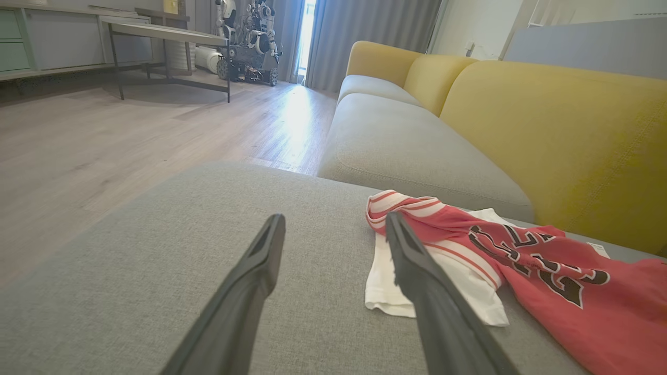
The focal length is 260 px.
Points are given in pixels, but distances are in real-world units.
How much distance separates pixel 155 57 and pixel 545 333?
2955 millimetres

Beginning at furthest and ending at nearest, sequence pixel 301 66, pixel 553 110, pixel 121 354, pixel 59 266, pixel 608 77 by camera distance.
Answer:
pixel 301 66 > pixel 553 110 > pixel 608 77 > pixel 59 266 > pixel 121 354

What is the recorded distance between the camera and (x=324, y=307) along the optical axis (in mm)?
218

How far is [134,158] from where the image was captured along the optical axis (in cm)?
106.6

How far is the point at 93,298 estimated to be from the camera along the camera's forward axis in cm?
19.4

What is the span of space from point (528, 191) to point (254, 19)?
327.9 cm

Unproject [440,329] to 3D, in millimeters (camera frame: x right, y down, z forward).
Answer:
(26, 31, 60)

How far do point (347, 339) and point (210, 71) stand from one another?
356.4 centimetres

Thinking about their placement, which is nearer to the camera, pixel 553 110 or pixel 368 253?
pixel 368 253

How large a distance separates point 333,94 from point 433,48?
1.291 m

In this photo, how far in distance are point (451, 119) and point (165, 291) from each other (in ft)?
4.797

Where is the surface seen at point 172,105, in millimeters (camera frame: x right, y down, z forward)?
(-1110, -651, 1730)

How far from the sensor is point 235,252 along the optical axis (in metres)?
0.255

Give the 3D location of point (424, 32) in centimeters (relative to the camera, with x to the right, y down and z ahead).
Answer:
(112.6, -207.4, 308.8)

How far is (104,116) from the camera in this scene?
1364mm

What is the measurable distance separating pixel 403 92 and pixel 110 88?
2.194 m

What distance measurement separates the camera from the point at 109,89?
1.765 m

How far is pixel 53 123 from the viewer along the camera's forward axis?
1.189 metres

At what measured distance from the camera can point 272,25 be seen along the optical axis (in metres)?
2.873

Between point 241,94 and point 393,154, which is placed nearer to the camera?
point 393,154

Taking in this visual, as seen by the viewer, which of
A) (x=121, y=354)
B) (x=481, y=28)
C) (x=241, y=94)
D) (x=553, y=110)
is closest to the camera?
(x=121, y=354)

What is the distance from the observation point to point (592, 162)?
55.2 cm

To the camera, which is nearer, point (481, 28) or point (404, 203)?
point (404, 203)
